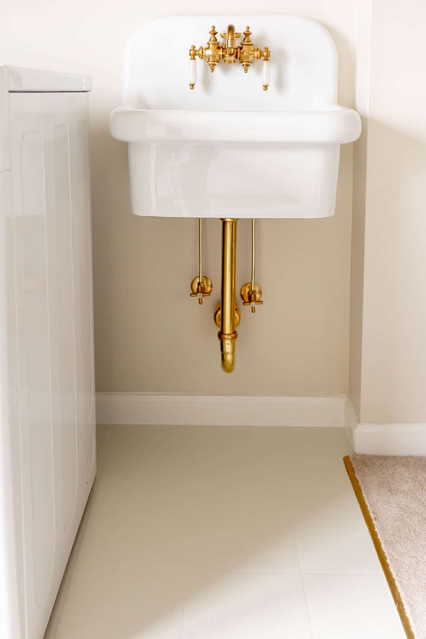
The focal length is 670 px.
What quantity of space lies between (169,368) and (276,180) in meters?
0.74

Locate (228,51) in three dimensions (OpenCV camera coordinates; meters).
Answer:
(0.04, -0.64, 1.60)

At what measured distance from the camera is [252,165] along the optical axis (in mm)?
1369

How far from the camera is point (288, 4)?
1.71 m

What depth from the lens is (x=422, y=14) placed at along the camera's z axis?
156cm

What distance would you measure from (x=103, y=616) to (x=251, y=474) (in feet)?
1.93

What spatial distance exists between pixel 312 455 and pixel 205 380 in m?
0.38

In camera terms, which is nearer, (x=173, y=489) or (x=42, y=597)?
(x=42, y=597)

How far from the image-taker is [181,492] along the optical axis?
1582 millimetres

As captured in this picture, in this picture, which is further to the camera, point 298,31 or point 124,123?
point 298,31

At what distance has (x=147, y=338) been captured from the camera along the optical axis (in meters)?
1.91

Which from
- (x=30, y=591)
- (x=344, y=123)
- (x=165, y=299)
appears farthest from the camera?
(x=165, y=299)

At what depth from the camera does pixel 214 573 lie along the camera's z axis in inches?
50.5

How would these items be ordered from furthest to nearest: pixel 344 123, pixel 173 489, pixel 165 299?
pixel 165 299
pixel 173 489
pixel 344 123

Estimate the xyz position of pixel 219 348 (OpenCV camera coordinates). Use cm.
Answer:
(2, 8, 191)

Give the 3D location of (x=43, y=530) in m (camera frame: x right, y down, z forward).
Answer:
(-0.27, 0.33, 1.05)

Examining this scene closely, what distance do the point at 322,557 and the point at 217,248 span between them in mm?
871

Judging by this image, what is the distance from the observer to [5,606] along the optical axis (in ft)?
2.99

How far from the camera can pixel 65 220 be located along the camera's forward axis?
120cm

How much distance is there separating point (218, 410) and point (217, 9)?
1.08 meters

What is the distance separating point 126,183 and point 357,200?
615 mm

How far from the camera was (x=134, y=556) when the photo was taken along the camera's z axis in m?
1.34

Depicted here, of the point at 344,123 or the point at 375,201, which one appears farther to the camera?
the point at 375,201
